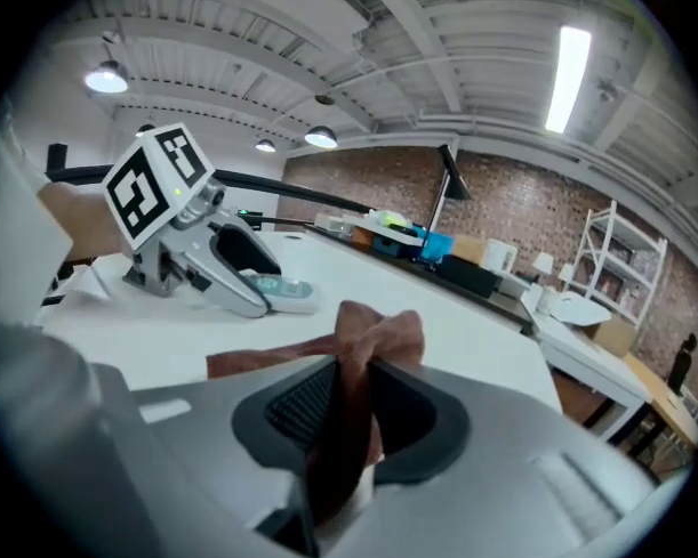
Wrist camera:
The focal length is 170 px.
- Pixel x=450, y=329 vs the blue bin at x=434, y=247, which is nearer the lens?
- Pixel x=450, y=329
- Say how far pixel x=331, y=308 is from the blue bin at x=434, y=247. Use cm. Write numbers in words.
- Eighty-six centimetres
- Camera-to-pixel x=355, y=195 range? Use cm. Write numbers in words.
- Three hundred fifty-eight centimetres
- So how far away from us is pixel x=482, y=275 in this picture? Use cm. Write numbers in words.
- Forty-eight centimetres
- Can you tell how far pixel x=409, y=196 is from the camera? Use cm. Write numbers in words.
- Two hundred eighty centimetres
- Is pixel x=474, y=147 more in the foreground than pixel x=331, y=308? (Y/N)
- N
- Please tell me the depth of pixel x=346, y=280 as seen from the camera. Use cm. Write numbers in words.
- Thirty-three centimetres
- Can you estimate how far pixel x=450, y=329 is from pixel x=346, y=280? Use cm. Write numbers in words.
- Twenty centimetres
